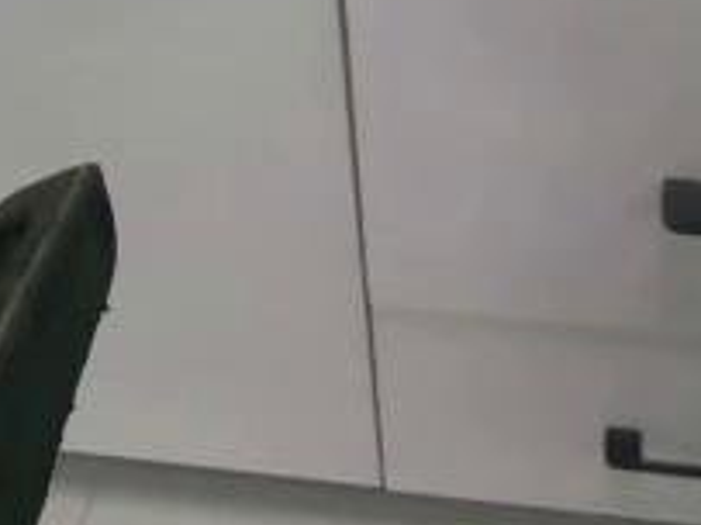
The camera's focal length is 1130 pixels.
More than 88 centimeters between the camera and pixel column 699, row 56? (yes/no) no
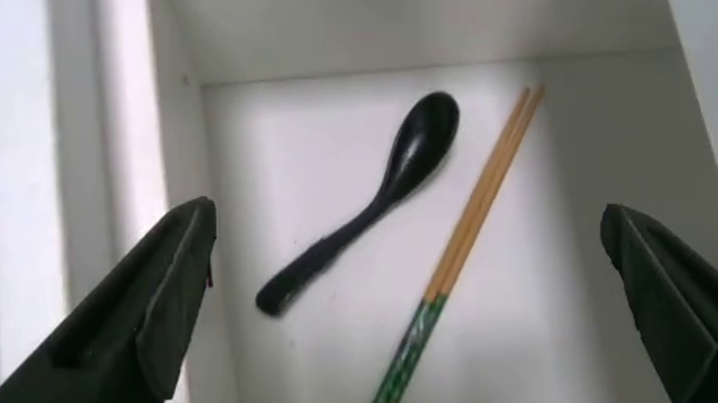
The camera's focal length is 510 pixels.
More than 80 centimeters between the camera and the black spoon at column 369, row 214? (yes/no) no
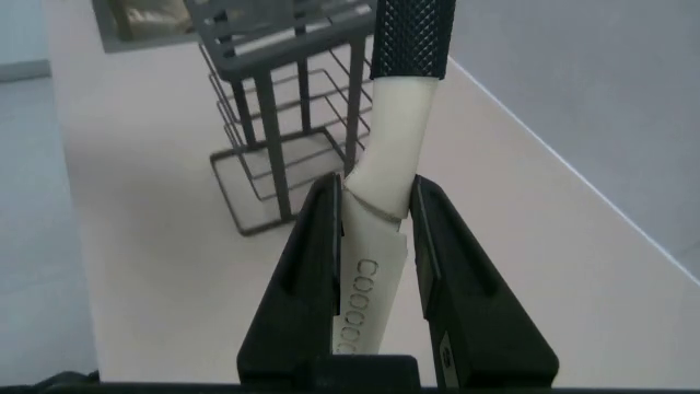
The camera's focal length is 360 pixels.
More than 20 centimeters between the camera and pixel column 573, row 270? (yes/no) yes
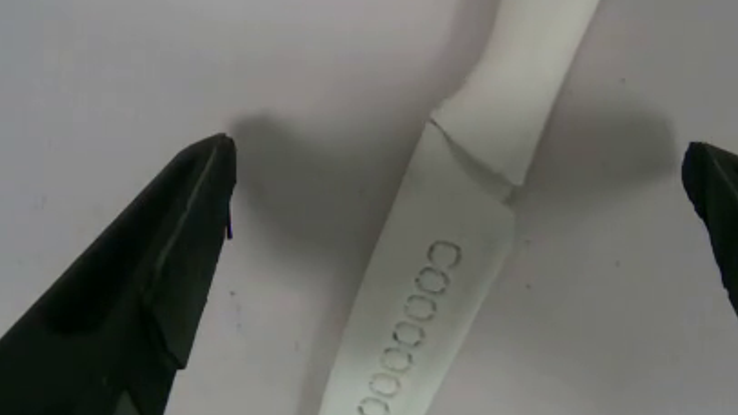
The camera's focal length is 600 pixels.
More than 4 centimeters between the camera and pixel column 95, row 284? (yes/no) yes
